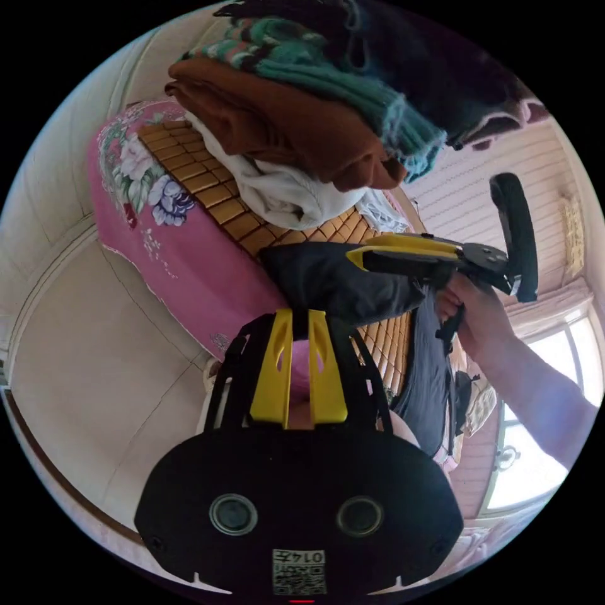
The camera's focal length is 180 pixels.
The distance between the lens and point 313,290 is 0.211 meters.
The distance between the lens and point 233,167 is 0.137 meters.
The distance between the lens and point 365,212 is 0.382 meters.
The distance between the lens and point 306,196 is 0.149 meters.
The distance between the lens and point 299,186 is 0.145 meters.
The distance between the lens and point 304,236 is 0.236 meters.
